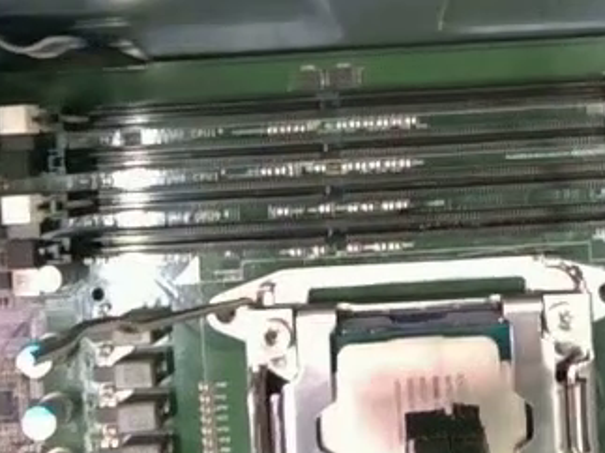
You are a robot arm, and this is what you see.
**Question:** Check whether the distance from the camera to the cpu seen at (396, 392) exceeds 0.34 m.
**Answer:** Nope

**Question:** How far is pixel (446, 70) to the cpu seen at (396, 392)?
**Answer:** About 0.078 m

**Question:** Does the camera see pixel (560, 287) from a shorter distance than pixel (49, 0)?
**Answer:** Nope

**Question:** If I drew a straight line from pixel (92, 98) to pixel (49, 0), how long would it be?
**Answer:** About 0.054 m

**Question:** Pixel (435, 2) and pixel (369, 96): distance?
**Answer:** About 0.046 m

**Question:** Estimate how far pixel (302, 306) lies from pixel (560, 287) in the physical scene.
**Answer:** About 0.062 m

